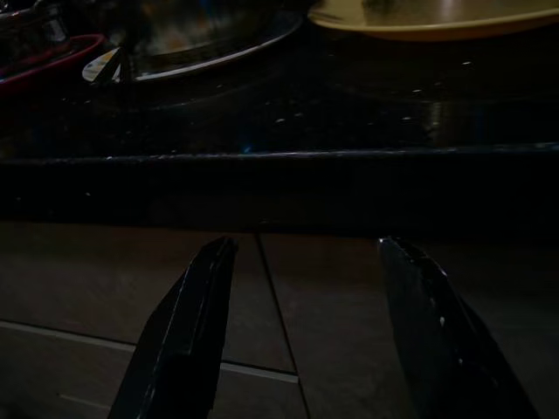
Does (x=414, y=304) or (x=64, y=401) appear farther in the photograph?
(x=64, y=401)

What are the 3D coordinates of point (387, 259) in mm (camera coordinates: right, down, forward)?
(30, 15, 101)

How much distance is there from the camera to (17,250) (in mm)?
301

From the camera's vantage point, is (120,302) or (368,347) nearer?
(368,347)

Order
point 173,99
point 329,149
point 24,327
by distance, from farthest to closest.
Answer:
point 24,327 → point 173,99 → point 329,149

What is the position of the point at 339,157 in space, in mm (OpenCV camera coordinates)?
(25, -21, 153)

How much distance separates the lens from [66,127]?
9.64 inches

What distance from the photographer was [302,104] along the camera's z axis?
0.657ft

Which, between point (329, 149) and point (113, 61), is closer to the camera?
point (329, 149)

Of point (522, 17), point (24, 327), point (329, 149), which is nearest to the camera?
point (329, 149)

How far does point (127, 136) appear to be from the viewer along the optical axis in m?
0.212

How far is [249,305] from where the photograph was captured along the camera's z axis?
10.12 inches

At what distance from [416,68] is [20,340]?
52.1cm

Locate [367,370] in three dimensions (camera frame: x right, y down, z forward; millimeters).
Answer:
(64, 122, 265)

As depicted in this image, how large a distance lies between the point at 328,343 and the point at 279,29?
0.817 feet

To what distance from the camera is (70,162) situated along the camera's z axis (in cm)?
20.1

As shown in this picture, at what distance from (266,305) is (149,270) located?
91 millimetres

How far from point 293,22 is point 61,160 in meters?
0.211

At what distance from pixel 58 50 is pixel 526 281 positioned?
430 millimetres

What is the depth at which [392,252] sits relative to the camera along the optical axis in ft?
0.318

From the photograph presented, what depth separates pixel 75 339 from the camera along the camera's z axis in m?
0.388

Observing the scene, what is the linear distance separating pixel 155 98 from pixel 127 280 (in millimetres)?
142

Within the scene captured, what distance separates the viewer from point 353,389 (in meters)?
0.288
